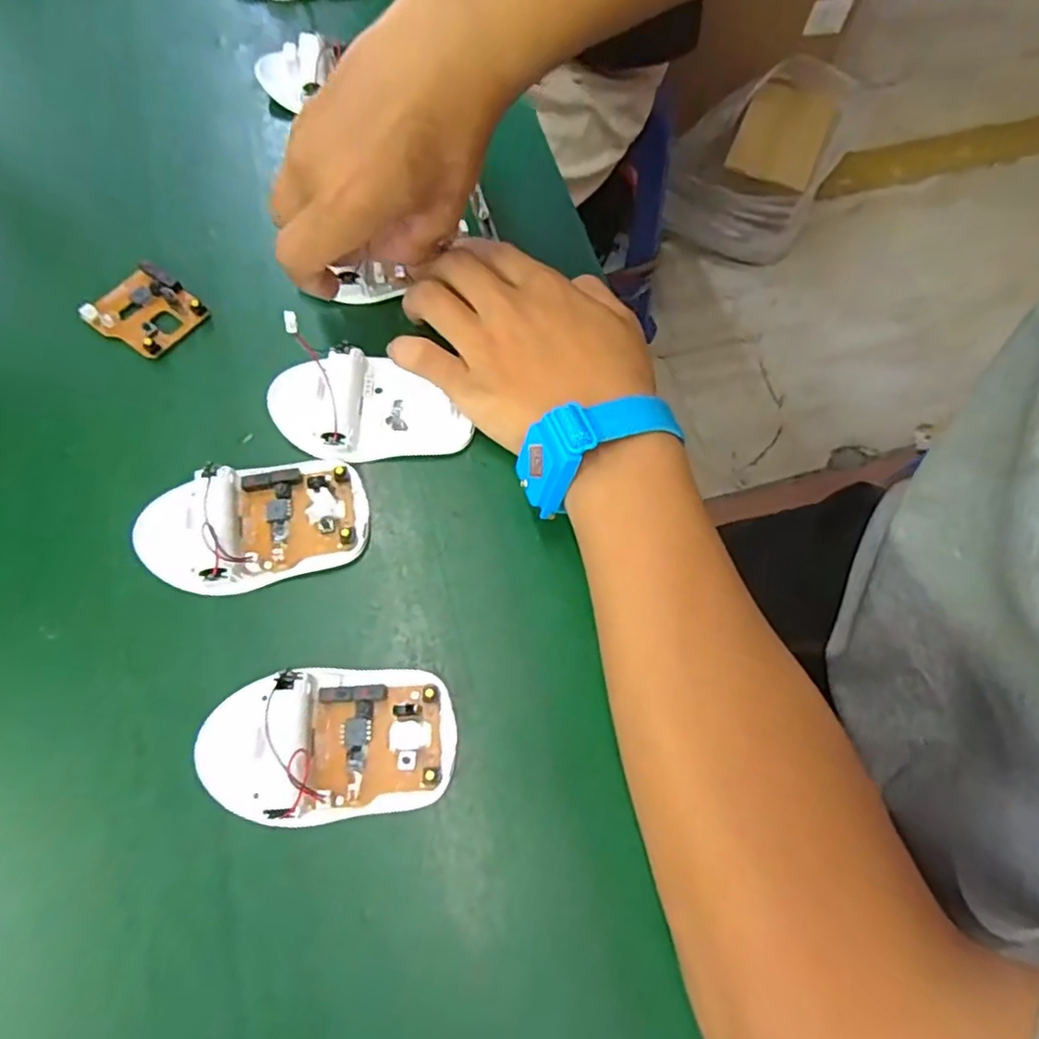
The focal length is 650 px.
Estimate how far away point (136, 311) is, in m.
0.335
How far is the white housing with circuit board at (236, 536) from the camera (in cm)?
29.2
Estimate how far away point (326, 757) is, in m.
0.245
